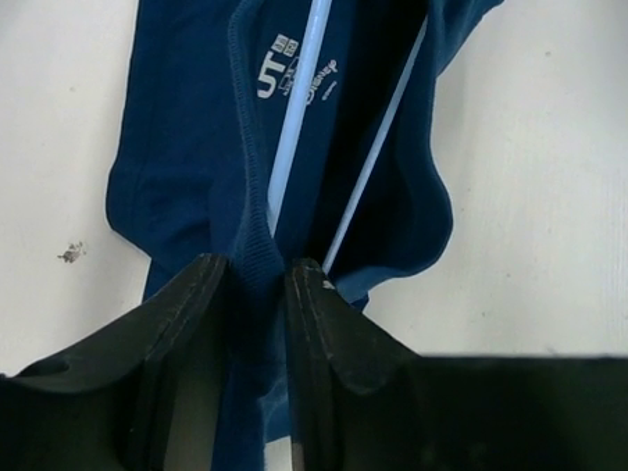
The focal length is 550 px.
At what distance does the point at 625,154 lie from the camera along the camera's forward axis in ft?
1.461

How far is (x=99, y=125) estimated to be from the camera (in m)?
0.436

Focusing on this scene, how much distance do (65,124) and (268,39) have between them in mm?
351

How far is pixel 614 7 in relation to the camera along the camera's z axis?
0.472 meters

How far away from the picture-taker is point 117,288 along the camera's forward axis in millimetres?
411

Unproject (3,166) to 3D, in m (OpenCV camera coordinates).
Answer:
(-0.256, -0.057, 0.426)

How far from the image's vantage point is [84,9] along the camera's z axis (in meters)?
0.457

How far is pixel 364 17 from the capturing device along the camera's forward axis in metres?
0.179

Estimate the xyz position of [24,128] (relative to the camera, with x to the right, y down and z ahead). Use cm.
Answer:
(-24.3, -8.9, 43.3)

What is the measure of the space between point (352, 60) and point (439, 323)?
0.900 feet

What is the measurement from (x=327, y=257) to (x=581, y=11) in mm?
407

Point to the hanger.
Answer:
(317,17)

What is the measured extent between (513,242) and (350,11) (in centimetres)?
30.4

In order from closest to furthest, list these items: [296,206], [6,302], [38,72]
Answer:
[296,206], [6,302], [38,72]

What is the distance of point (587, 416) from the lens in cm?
3.4

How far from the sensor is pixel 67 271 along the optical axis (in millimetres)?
412

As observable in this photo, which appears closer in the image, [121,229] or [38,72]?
[121,229]

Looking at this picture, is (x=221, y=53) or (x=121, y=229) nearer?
(x=121, y=229)
